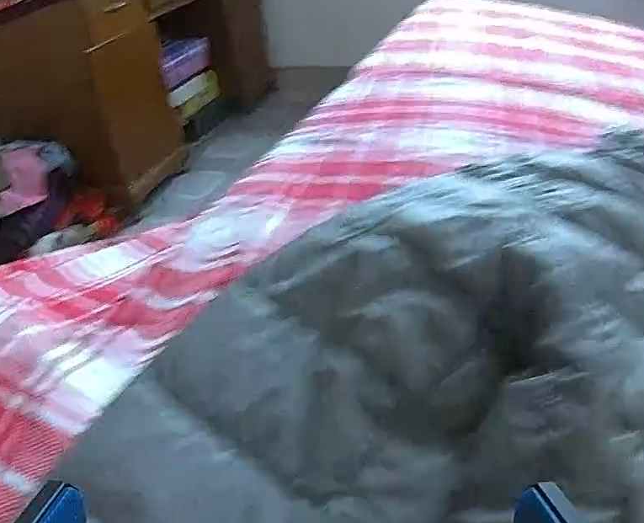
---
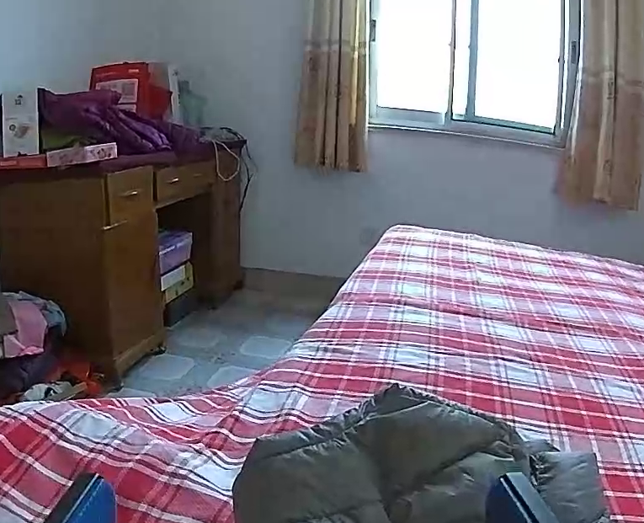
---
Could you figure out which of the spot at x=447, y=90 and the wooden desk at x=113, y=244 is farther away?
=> spot at x=447, y=90
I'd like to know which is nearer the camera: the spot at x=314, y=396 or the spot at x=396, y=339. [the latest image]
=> spot at x=314, y=396
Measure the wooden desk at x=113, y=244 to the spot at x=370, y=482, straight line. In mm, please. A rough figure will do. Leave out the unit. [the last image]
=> 1424
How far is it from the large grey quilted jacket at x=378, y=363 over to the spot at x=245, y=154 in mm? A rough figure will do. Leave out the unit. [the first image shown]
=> 1663
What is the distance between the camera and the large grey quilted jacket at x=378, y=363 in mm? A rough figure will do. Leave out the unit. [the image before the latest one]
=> 225
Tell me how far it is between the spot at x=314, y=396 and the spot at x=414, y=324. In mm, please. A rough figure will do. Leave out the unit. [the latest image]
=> 284
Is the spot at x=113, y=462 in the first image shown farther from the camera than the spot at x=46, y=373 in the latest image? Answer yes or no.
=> no
